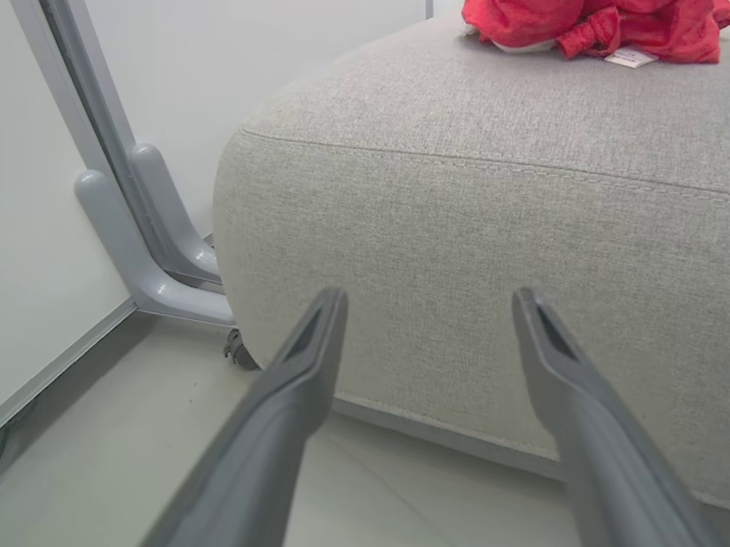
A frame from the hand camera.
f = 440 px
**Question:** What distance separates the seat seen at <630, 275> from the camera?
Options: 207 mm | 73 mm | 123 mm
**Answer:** 207 mm

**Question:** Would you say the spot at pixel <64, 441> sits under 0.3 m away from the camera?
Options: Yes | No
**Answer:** No

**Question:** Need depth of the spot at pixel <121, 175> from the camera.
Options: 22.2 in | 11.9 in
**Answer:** 22.2 in

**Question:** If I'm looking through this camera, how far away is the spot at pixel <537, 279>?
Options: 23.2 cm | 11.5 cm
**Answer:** 23.2 cm

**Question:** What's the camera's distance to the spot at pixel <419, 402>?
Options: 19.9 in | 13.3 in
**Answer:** 13.3 in

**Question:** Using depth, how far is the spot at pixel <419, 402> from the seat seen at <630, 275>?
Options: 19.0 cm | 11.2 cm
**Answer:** 19.0 cm

